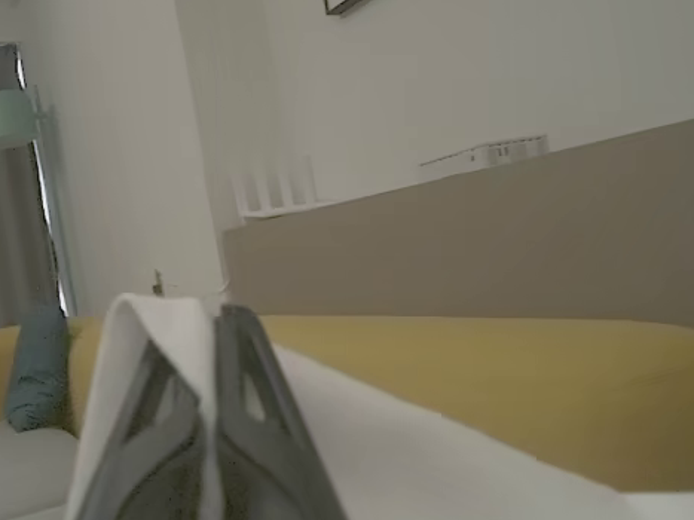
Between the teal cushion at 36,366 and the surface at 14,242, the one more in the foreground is the teal cushion at 36,366.
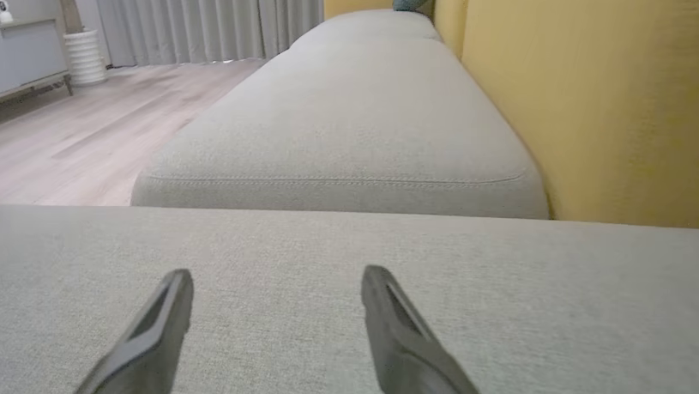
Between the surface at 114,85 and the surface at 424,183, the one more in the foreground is the surface at 424,183.
